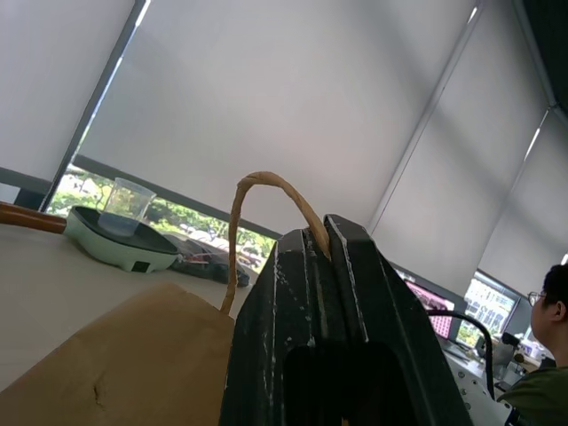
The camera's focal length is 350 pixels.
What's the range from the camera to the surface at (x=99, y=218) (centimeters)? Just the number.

63.9

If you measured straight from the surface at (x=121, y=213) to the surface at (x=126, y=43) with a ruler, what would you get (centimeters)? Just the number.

42.5

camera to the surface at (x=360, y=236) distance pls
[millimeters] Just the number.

77

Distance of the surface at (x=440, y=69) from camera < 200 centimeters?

yes

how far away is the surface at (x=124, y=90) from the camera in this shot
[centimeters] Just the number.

85.2

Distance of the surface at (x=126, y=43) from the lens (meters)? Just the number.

0.798

